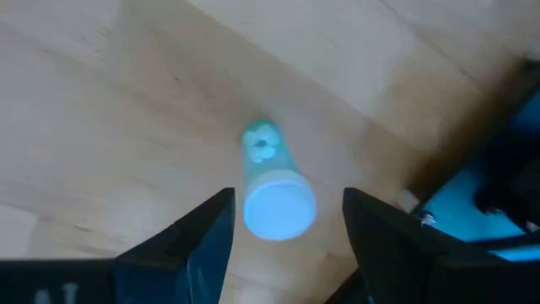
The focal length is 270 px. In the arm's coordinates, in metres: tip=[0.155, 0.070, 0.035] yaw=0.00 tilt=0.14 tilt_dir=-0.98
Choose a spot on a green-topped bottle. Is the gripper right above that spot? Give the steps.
Green-topped bottle: pixel (274, 190)
Going straight down, the gripper lands at: (295, 195)
Offset right in the picture ~ -0.010 m
Offset up in the picture ~ 0.012 m
Picture right, in the arm's axes = (cos(yaw), sin(yaw)) = (cos(0.00), sin(0.00)) = (1.000, 0.000)
Picture up, in the arm's axes = (-sin(yaw), cos(yaw)) = (0.000, 1.000)
Move = offset right * picture right + offset up * picture up = -0.010 * (1.000, 0.000) + 0.012 * (0.000, 1.000) = (-0.010, 0.012) m
Target = tip + move = (0.155, 0.070) + (-0.010, 0.012) = (0.145, 0.082) m
Length of the move = sqrt((-0.010)**2 + 0.012**2) = 0.016 m
Lined up (within 0.02 m)? 0.016 < 0.02, so yes
